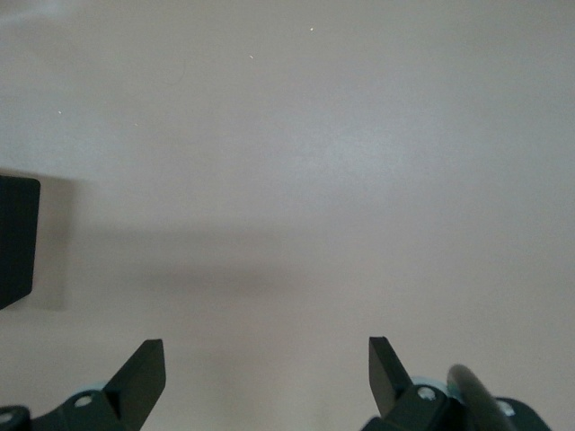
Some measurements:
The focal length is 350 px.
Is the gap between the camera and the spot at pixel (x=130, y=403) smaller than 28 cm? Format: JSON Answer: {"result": true}
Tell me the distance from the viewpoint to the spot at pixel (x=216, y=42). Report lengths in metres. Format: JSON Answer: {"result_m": 0.605}
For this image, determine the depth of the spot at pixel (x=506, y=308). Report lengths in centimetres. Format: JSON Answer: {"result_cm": 63.7}
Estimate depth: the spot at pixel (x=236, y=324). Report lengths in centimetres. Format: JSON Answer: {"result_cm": 65.6}
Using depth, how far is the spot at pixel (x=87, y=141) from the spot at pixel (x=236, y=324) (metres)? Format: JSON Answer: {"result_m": 0.436}
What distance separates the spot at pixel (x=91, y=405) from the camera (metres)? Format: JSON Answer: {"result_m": 0.102}
